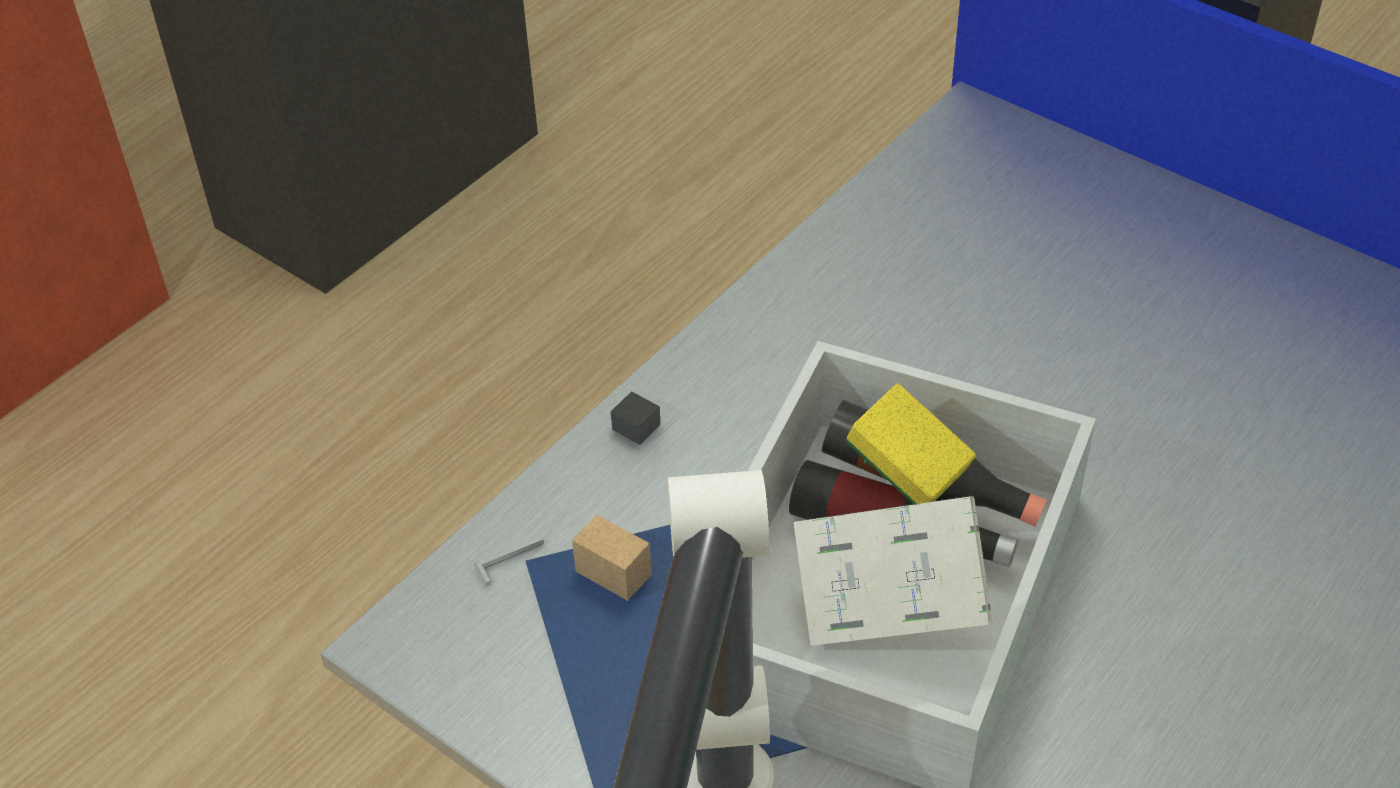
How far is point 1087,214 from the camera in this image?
87.72 inches

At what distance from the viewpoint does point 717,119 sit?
334.2cm

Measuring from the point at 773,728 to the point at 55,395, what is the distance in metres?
1.645

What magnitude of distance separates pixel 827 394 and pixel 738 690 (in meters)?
0.503

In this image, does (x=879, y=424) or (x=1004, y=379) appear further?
(x=1004, y=379)

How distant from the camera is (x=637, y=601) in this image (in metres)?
1.831

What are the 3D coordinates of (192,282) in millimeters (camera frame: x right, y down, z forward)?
(-861, -189, 3068)

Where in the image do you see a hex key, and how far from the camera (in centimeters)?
(503,556), 187.0 centimeters

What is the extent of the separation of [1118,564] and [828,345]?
0.374 metres

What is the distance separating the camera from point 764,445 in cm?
181.2

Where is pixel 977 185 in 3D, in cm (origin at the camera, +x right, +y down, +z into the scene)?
(34.9, -26.2, 227.1)

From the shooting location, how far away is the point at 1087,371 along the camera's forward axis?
2043 mm

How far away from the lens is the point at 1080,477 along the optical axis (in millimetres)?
1849

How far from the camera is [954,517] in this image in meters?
1.724

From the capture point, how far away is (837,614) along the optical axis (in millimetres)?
1760

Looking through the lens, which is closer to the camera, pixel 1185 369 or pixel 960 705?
pixel 960 705

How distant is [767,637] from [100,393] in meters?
1.523

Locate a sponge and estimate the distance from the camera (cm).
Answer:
(910, 446), 179.0 cm

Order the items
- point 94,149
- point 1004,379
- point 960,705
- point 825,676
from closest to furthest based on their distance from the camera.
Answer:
point 825,676, point 960,705, point 1004,379, point 94,149
